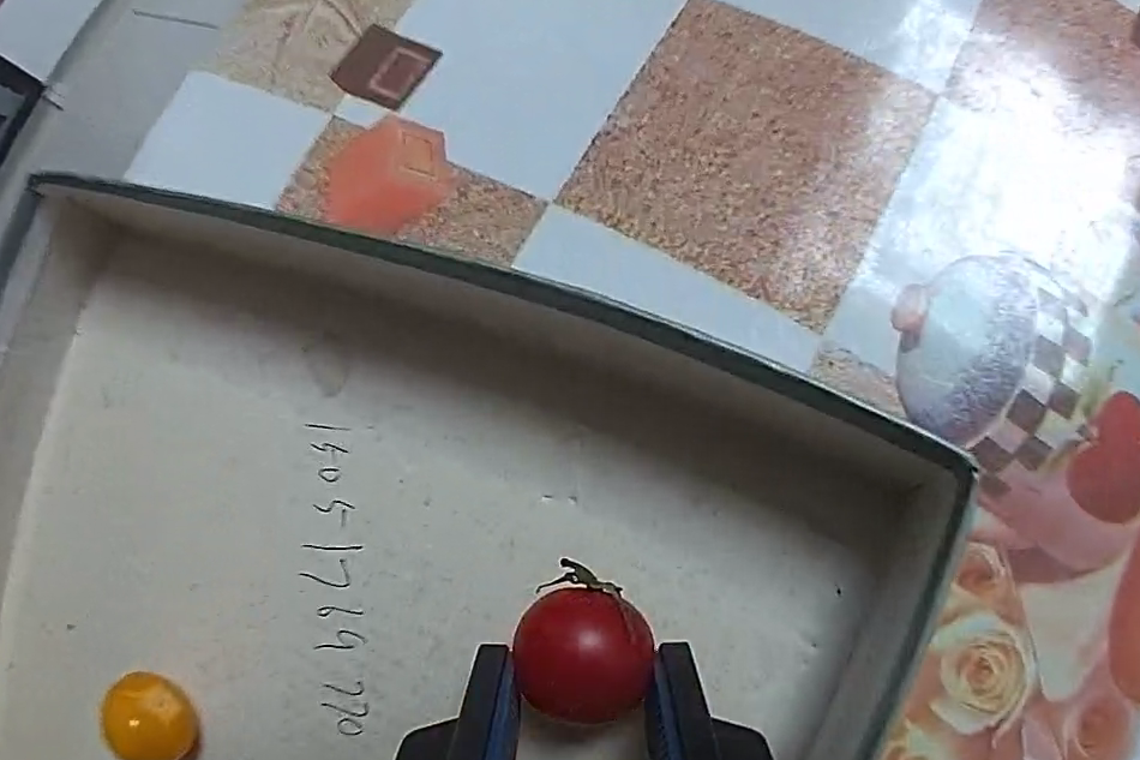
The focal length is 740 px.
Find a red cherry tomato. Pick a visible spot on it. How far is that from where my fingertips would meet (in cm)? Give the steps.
Where the fingertips would meet: at (584, 687), depth: about 12.9 cm
Red cherry tomato: at (581, 656), depth: about 10.9 cm
Forward = object depth - fingertip depth = 10.9 - 12.9 = -2.0 cm
Right of the fingertips: about -0.1 cm
Down from the fingertips: about -1.1 cm
Distance = sqrt(forward^2 + right^2 + down^2) = sqrt((-2.0)^2 + (-0.1)^2 + (-1.1)^2) = 2.3 cm
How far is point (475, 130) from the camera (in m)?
0.151
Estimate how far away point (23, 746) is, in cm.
15.9
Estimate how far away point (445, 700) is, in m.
0.135
